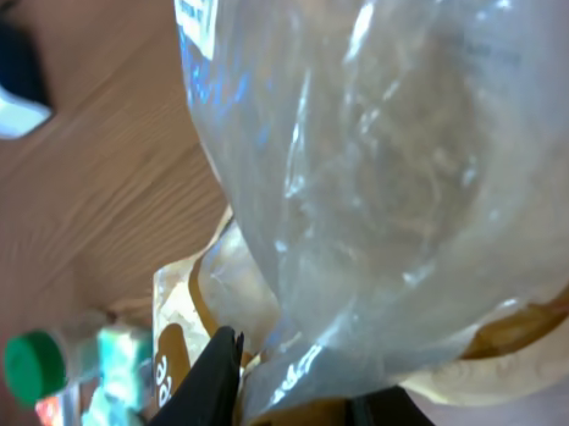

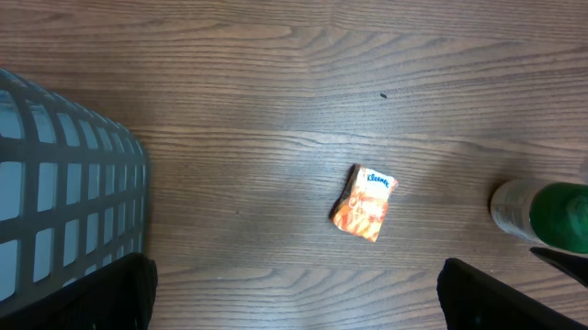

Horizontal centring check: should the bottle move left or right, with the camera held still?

left

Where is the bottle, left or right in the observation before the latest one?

left

